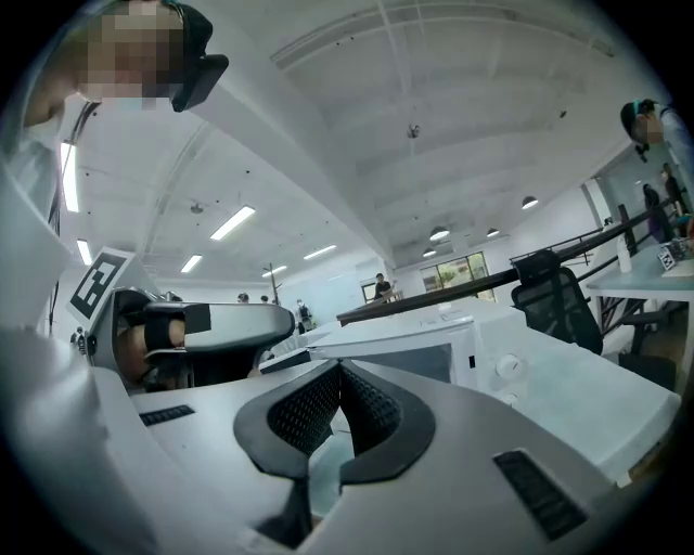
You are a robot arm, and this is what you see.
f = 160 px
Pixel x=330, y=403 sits 90mm from the camera.
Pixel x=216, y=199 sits 2594mm from the camera.
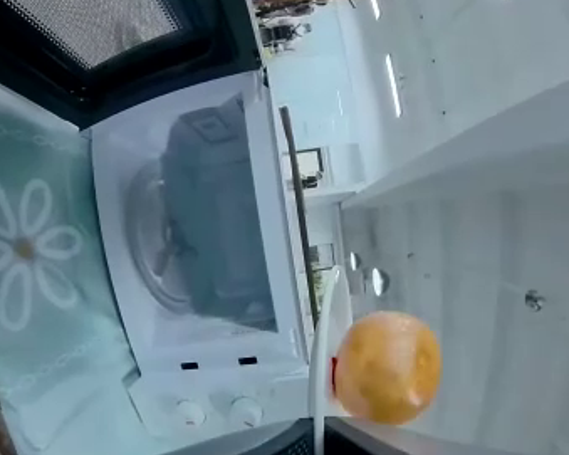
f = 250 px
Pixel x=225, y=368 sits 273mm from the camera.
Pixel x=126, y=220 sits 297mm from the camera.
